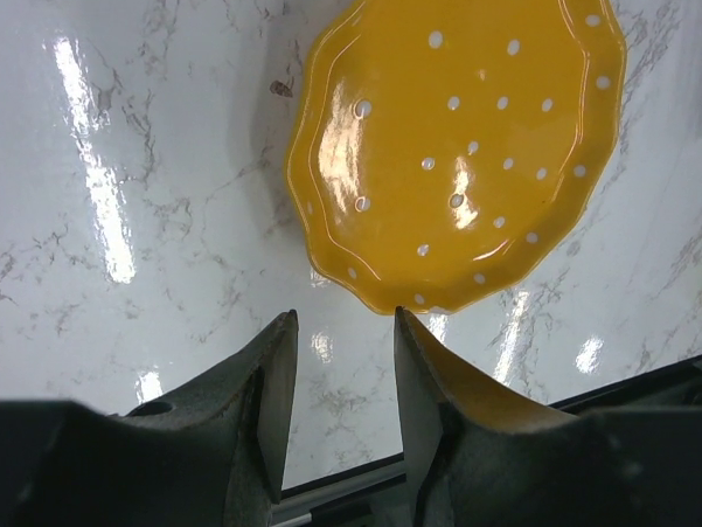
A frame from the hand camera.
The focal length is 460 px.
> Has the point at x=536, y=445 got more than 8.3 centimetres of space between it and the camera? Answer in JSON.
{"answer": false}
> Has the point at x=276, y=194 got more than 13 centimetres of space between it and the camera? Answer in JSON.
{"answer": true}
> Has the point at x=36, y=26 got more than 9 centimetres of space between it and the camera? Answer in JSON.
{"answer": true}
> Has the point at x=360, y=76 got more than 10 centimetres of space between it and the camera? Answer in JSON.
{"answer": true}
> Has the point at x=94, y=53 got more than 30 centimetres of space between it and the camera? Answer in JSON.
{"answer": false}
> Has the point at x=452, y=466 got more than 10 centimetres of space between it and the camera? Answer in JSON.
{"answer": false}
